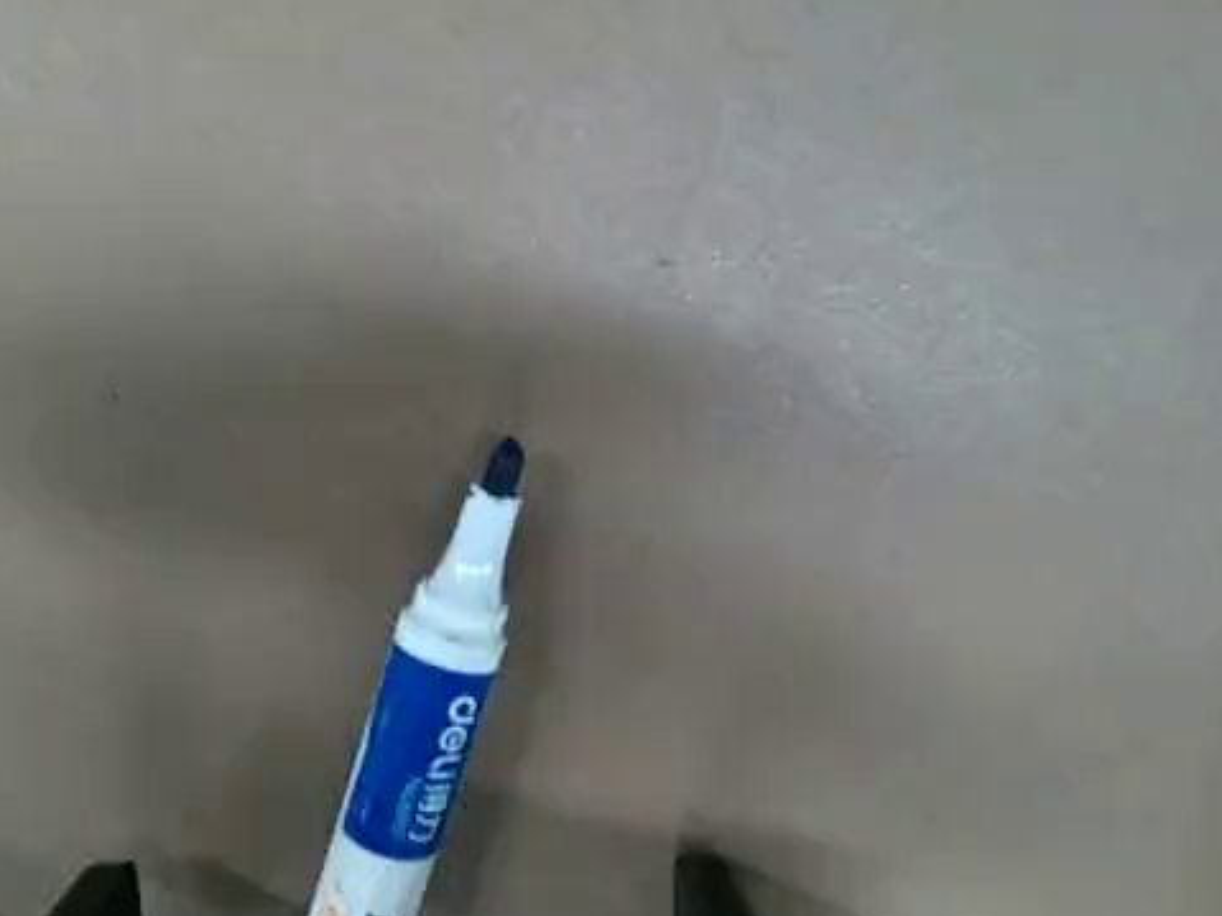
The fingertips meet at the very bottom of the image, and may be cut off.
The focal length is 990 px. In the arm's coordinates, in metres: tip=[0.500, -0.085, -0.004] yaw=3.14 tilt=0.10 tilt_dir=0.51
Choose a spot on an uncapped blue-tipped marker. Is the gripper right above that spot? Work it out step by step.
Uncapped blue-tipped marker: at (419, 728)
Spot straight below the gripper: (416, 873)
Gap right in the image ≈ 0.004 m
Gap up in the image ≈ 0.031 m
Image right, in the arm's axes = (cos(yaw), sin(yaw)) = (cos(3.14), sin(3.14)) = (-1.000, 0.002)
Image up, in the arm's axes = (-sin(yaw), cos(yaw)) = (-0.002, -1.000)
Move = gap right × image right + gap up × image up = 0.004 × (-1.000, 0.002) + 0.031 × (-0.002, -1.000) = (-0.004, -0.031) m
Goal = tip + move = (0.500, -0.085) + (-0.004, -0.031) = (0.496, -0.116) m
Distance to move = √((-0.004)² + (-0.031)²) = 0.031 m
Lined up (within 0.02 m)? 0.031 ≥ 0.02, so no
